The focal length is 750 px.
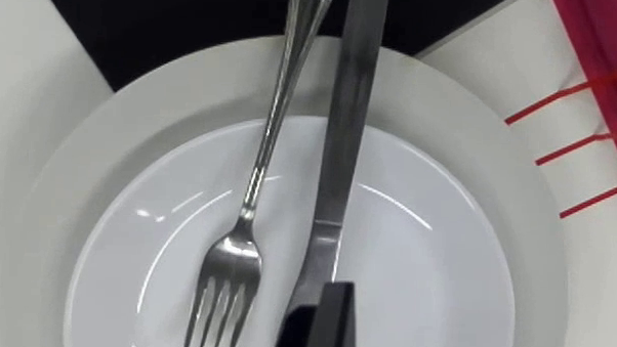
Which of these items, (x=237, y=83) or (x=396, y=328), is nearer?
(x=237, y=83)

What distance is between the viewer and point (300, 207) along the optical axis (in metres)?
0.311

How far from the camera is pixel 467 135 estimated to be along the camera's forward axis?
0.305 m

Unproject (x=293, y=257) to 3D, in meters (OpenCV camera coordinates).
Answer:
(-0.006, 0.036, 0.317)

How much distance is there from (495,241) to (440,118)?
2.31 inches

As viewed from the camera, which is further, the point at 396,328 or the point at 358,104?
the point at 396,328

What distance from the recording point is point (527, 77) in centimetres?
32.5

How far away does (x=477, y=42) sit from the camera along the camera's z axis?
0.321m

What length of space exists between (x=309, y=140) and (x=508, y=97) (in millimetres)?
94

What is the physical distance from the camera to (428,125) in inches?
11.95

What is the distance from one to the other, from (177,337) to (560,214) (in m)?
0.170

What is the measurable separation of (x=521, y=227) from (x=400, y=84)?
0.269 feet

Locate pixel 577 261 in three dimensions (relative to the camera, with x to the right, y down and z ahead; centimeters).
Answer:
(12.8, 4.2, 34.1)

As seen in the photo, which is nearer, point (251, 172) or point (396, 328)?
point (251, 172)

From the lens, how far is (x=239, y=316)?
1.055 feet

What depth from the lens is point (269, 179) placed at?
12.06 inches

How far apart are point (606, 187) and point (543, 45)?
7.4 centimetres

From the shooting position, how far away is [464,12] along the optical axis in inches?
12.44

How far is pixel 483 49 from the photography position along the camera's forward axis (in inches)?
12.67

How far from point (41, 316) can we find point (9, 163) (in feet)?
0.206

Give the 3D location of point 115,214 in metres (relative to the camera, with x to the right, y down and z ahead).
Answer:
(-0.073, 0.016, 0.300)
